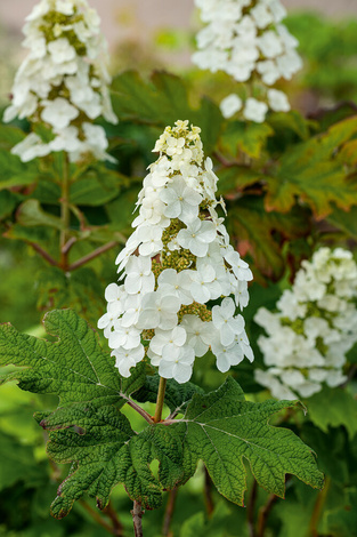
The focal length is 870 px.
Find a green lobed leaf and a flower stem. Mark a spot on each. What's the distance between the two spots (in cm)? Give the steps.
Green lobed leaf: pixel (242, 440), depth ~ 56.4 cm
Flower stem: pixel (64, 211), depth ~ 97.5 cm
Gap in the image plane ~ 24.2 cm
Depth gap = 97.5 - 56.4 = 41.1 cm
Total distance = sqrt(gap in the image plane**2 + depth gap**2) = sqrt(24.2**2 + 41.1**2) = 47.7 cm
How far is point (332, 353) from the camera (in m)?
0.93
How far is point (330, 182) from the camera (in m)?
0.94
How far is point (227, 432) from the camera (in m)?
0.57
